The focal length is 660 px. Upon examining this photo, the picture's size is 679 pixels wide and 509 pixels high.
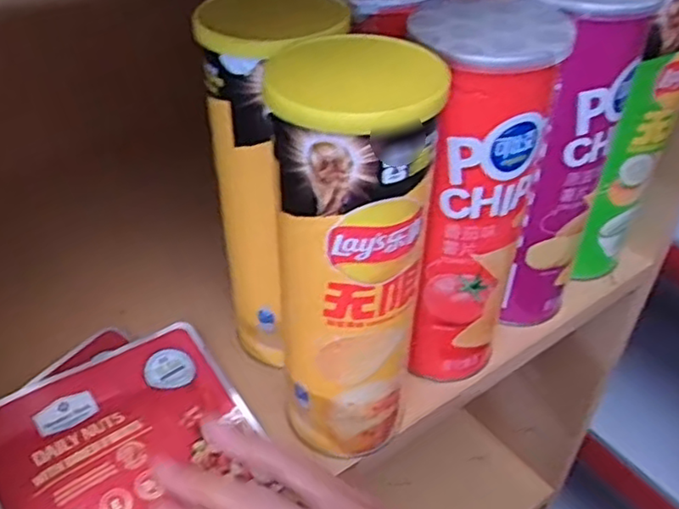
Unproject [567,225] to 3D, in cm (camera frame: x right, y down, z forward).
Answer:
(13.3, -1.7, 39.6)

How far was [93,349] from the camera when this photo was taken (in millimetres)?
403

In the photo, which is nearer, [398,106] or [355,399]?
[398,106]

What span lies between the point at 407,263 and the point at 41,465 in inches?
8.21

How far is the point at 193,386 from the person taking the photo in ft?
1.23

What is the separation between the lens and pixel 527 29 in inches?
11.63

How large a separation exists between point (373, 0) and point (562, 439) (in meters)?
0.49

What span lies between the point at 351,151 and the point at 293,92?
0.03 meters

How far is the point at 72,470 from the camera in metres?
0.32

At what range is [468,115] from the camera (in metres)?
0.29

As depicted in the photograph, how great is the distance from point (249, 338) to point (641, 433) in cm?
79.7

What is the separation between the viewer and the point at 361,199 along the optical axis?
9.92 inches

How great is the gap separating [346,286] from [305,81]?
0.09 meters

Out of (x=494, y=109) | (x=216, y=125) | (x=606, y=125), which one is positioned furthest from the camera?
(x=606, y=125)

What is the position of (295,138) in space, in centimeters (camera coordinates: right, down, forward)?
(-1.6, -4.3, 24.4)

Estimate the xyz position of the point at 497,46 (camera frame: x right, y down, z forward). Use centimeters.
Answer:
(6.6, -8.7, 28.0)

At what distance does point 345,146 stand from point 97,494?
0.21 meters

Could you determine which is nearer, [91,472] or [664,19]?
[91,472]

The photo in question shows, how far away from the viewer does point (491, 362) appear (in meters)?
0.41

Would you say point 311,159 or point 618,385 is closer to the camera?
point 311,159

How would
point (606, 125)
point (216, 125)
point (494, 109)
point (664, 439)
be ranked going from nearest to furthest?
point (494, 109)
point (216, 125)
point (606, 125)
point (664, 439)

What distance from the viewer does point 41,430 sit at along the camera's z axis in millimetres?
339

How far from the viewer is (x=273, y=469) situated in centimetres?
29.6
